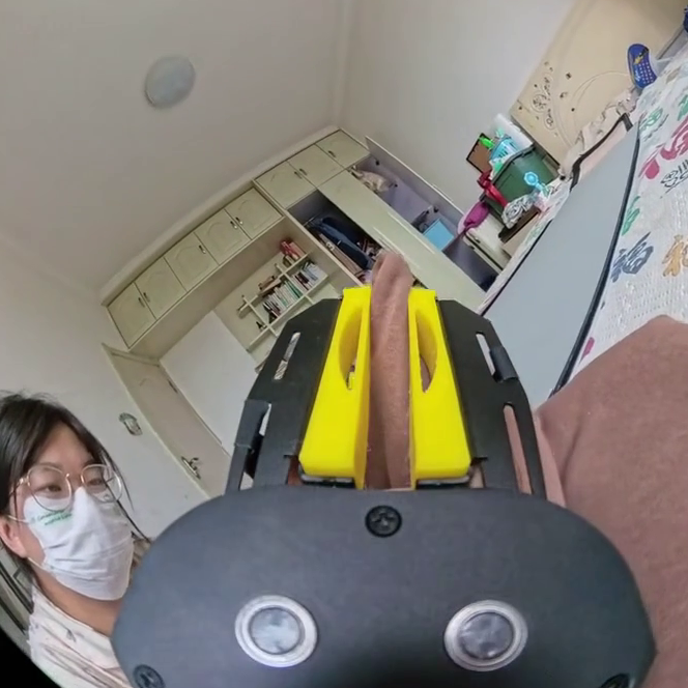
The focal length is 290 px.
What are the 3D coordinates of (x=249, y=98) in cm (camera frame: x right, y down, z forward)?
(-132.0, -294.7, 277.6)

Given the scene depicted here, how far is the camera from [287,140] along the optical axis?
12.889 ft

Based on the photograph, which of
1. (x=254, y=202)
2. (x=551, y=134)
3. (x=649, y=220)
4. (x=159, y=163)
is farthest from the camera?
(x=254, y=202)

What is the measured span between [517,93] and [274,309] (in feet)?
13.859

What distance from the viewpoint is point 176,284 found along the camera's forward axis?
12.452ft

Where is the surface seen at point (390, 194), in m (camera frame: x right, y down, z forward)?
(0.695, -2.378, 4.251)

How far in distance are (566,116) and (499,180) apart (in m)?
0.951

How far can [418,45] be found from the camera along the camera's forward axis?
2.148 metres

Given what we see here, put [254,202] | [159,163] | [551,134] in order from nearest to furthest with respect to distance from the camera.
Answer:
1. [551,134]
2. [159,163]
3. [254,202]

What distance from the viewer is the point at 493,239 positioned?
2.946 m

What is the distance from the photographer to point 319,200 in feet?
13.910

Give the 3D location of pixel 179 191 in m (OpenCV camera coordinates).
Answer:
(-2.292, -1.931, 3.323)

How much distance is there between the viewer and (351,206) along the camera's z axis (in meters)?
4.002

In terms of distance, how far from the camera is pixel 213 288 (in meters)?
4.129

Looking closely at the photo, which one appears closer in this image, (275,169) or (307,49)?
(307,49)

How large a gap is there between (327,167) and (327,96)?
1.166 metres

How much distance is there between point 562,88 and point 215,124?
3.838m

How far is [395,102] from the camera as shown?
10.107ft

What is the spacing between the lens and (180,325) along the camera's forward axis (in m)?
4.201

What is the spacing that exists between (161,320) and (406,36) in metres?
4.796

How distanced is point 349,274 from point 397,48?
119.55 inches

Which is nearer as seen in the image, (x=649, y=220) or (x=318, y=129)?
(x=649, y=220)

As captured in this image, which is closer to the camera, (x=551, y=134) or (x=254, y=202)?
(x=551, y=134)
